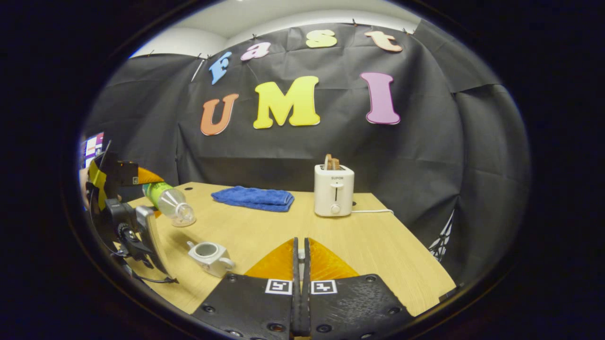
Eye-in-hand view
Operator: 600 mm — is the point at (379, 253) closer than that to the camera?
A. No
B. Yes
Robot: B.
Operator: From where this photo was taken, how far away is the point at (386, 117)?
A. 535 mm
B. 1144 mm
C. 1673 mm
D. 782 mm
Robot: A.
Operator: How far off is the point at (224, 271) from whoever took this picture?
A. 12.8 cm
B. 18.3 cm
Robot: B.
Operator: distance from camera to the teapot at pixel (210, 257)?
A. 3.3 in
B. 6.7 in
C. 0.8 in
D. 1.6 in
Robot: B.
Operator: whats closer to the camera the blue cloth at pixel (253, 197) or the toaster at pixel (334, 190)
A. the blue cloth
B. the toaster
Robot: B.
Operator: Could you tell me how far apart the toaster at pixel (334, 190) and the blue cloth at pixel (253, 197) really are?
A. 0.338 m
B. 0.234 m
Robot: A.
